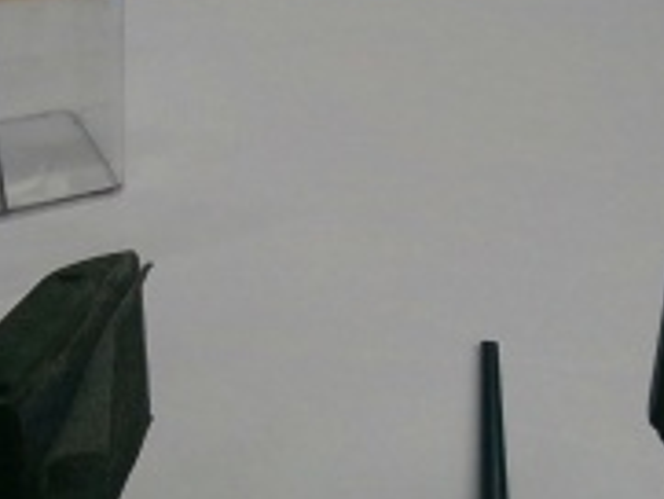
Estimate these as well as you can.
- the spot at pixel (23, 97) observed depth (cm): 24
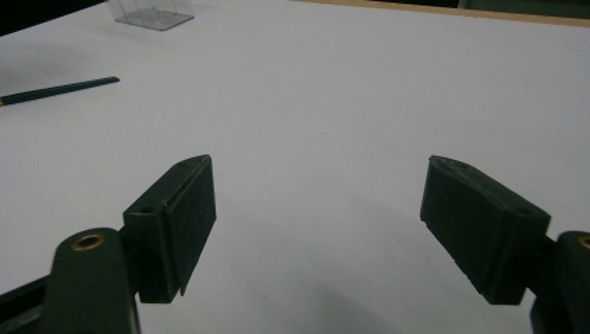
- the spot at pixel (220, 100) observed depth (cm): 26
